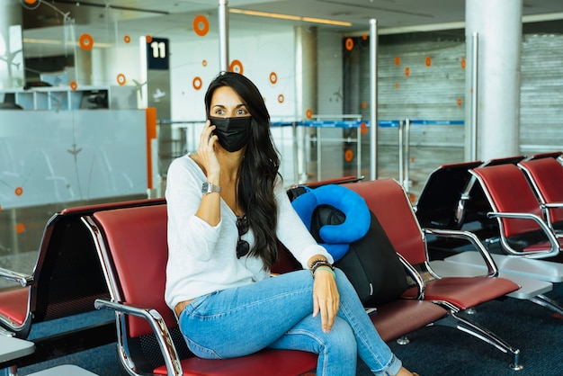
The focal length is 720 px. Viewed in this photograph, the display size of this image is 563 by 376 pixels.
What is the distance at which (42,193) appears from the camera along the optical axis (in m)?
4.44

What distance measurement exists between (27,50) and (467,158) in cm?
418

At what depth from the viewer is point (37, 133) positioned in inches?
174

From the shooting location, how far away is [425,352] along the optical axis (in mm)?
3502

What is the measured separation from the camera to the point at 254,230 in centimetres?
234

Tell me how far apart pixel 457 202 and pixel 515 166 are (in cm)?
44

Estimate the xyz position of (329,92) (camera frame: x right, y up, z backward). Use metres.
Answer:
(0.37, 0.73, -5.46)

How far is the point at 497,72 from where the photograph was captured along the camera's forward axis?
21.4 feet

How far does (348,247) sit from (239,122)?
2.39ft

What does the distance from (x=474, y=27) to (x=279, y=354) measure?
5.19 metres

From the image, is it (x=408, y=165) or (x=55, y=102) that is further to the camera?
(x=408, y=165)

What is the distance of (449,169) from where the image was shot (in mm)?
4246

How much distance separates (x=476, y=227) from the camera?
5309 millimetres

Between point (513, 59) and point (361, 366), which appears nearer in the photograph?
point (361, 366)

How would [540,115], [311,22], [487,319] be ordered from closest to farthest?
[487,319], [311,22], [540,115]

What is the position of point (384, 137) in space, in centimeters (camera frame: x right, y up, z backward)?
(89, 44, -616)

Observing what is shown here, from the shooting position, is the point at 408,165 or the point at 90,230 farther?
the point at 408,165

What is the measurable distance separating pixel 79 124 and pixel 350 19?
2622 millimetres

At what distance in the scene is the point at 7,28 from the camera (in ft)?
14.0

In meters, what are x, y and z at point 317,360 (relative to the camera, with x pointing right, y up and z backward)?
(0.11, -0.51, -2.13)

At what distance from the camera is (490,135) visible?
6.64 metres

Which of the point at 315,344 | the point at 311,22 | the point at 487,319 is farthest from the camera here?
the point at 311,22

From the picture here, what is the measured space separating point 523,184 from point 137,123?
245 cm
